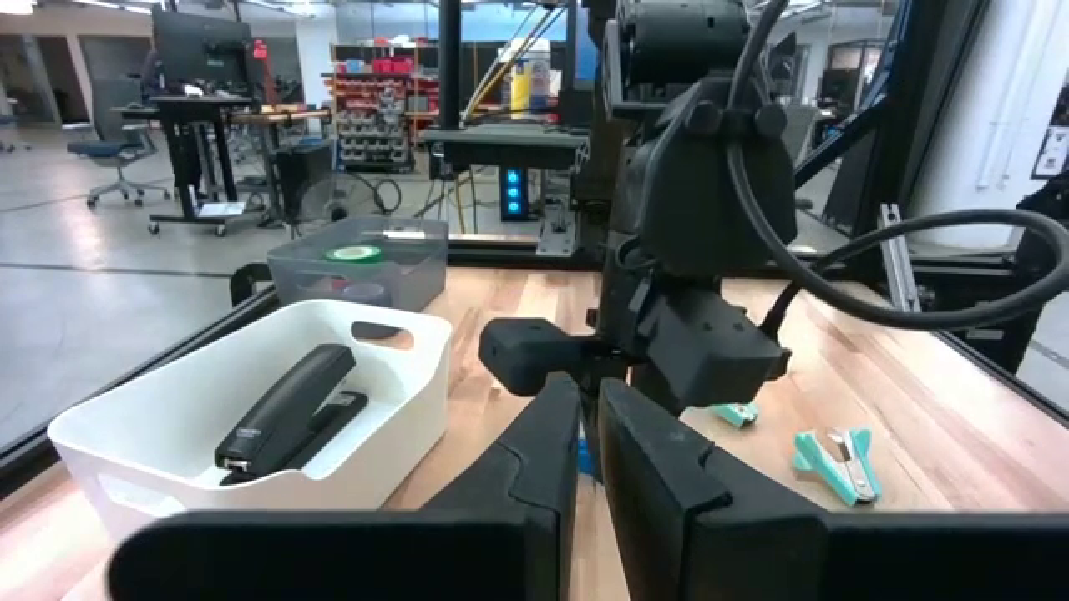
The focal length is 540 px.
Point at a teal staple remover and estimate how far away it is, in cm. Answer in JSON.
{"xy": [847, 474], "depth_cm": 36.6}
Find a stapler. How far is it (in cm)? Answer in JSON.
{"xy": [306, 408], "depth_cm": 36.0}
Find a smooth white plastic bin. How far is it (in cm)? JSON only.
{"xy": [139, 436], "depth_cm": 30.0}
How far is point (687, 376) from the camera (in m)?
0.220
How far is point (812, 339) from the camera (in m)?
0.558
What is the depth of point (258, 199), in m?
3.524
